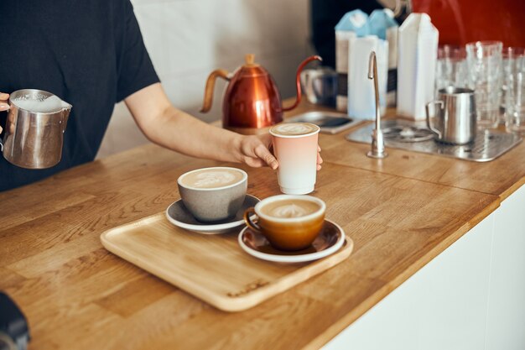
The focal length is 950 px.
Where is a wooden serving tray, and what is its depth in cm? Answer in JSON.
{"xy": [209, 263], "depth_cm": 138.6}
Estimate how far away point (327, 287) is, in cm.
133.5
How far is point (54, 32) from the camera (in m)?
1.791
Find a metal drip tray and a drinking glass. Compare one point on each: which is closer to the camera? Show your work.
Metal drip tray: at (465, 152), depth ~ 181.5 cm
Drinking glass: at (486, 80), depth ~ 199.7 cm
Compare the depths: 181.5 < 199.7
Closer to the camera: metal drip tray
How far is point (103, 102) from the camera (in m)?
1.910
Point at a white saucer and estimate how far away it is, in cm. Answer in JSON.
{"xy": [299, 256], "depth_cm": 134.2}
